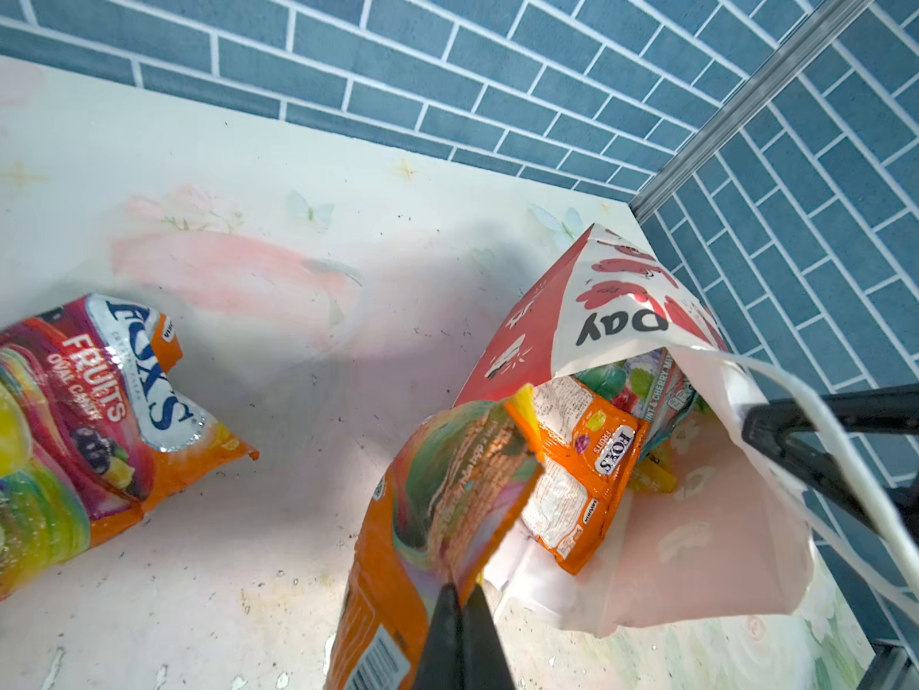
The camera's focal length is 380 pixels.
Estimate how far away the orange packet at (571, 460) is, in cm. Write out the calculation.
True span: about 12.3 cm
Opposite edges: (538, 540), (598, 396)
Apparent span = sqrt((598 - 538)^2 + (540 - 396)^2) = 156 px
Depth = focal length * true span / apparent span = 380 * 12.3 / 156 = 30.0 cm
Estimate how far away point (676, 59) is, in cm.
51.6
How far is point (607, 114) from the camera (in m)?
0.563
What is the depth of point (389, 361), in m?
0.343
